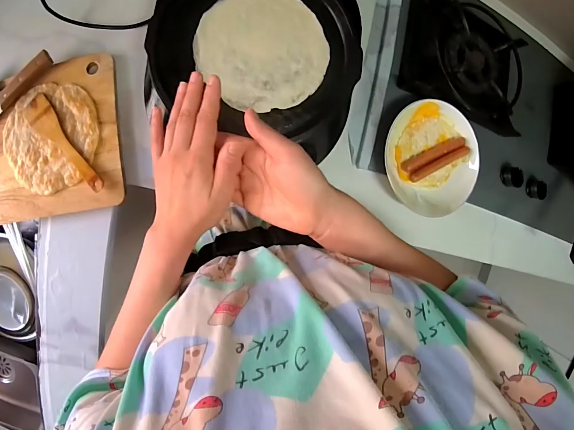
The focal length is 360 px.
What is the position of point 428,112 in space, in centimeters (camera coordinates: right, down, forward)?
(25.1, -18.3, 58.3)

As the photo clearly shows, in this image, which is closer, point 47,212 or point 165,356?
point 165,356

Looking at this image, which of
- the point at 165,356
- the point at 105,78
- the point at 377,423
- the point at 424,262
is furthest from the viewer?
the point at 105,78

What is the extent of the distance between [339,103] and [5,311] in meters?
0.815

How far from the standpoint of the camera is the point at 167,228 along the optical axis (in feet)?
1.165

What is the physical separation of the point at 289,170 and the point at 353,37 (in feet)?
1.013

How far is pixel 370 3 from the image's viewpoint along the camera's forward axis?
1.851 feet

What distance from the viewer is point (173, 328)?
0.834ft

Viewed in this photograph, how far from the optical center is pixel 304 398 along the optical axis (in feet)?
0.638

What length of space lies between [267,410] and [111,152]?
1.510 feet

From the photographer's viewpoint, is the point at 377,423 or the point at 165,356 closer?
the point at 377,423

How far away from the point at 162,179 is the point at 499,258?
27.74 inches

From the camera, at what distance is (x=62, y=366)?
553mm

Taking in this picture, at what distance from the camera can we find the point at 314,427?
7.02 inches

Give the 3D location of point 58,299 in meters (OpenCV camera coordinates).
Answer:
(-0.408, 0.147, 0.535)

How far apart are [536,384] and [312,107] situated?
460 millimetres

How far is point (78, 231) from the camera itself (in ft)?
1.733

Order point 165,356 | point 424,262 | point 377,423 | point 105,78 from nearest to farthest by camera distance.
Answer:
1. point 377,423
2. point 165,356
3. point 424,262
4. point 105,78

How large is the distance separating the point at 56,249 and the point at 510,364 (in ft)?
2.116

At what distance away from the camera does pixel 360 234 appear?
35.4cm

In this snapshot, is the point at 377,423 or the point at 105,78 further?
the point at 105,78

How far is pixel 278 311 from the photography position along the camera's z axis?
263mm

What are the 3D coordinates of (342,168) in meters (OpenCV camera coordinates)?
(0.094, -0.079, 0.601)
